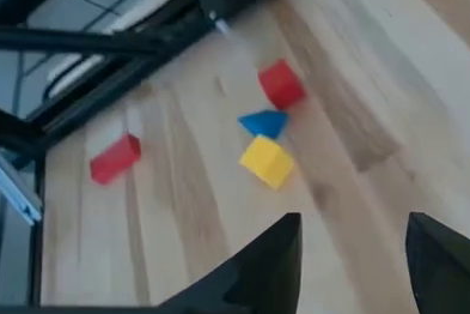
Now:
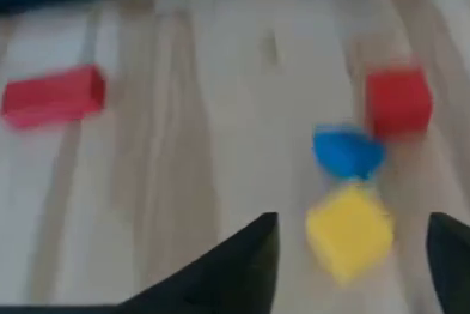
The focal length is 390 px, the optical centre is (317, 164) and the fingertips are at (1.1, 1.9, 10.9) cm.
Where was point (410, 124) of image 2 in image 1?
[295, 95]
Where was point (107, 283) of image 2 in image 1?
[167, 243]
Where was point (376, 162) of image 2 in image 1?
[283, 123]
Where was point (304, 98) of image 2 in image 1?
[241, 104]
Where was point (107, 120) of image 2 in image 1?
[145, 161]
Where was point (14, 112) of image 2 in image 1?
[98, 176]
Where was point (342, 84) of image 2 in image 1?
[258, 88]
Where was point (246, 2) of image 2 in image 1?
[199, 63]
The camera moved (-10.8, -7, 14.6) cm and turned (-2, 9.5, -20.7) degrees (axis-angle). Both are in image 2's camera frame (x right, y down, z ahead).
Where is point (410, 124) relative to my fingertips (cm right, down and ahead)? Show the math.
Match in image 1: (295, 95)
Lens distortion: small
Corrected for the turn = (295, 95) rotated by (2, -9.5, 20.7) degrees = (259, 65)
Disparity in x = 259 − 410 = -151 px
Pixels from centre = 259 − 317 = -58 px
Depth = (focal length × move right − pixels from centre × move ahead) ÷ disparity = (390 × (-10.8) − (-58) × 14.6) ÷ (-151) = (-4212 − (-846.8)) ÷ (-151) = -3365.2 ÷ (-151) = 22.3 cm
Right of the camera = (x − centre x) × depth ÷ focal length = (410 − 317) × 22.3 ÷ 390 = 5.3 cm
Down from the camera = (y − centre y) × depth ÷ focal length = (124 − 164) × 22.3 ÷ 390 = -2.3 cm
Offset = (right, down, depth) − fingertips = (5.3, -2.3, 22.3) − (1.1, 1.9, 10.9) = (4.2, -4.2, 11.4) cm
Between the fingers? no
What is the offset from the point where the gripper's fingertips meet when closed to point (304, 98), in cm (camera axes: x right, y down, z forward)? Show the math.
Match in image 1: (241, 104)
Lens distortion: small
Corrected for the turn = (241, 104) rotated by (2, -9.5, 20.7) degrees = (202, 51)
Disparity in x = 202 − 304 = -102 px
Pixels from centre = 202 − 317 = -115 px
Depth = (focal length × move right − pixels from centre × move ahead) ÷ disparity = (390 × (-10.8) − (-115) × 14.6) ÷ (-102) = (-4212 − (-1679)) ÷ (-102) = -2533 ÷ (-102) = 24.8 cm
Right of the camera = (x − centre x) × depth ÷ focal length = (304 − 317) × 24.8 ÷ 390 = -0.8 cm
Down from the camera = (y − centre y) × depth ÷ focal length = (98 − 164) × 24.8 ÷ 390 = -4.2 cm
Offset = (right, down, depth) − fingertips = (-0.8, -4.2, 24.8) − (1.1, 1.9, 10.9) = (-1.9, -6.1, 13.9) cm
Between the fingers? no
